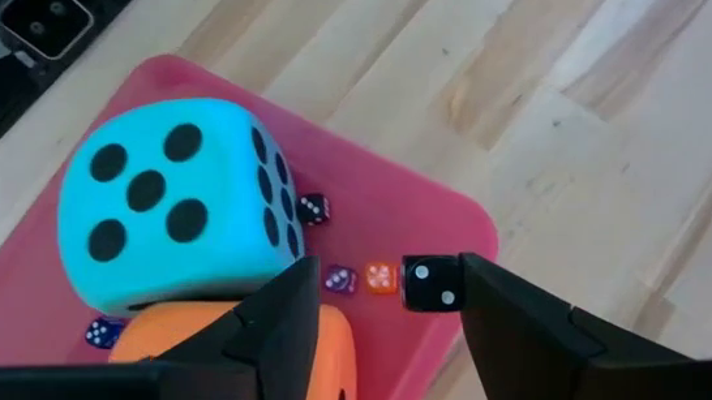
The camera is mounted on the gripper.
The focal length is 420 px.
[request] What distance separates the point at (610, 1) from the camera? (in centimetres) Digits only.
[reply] 24.3
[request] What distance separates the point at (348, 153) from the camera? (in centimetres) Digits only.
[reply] 24.3
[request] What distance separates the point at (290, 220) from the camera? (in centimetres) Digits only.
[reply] 20.4
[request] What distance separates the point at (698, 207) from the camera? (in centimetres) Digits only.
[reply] 20.1
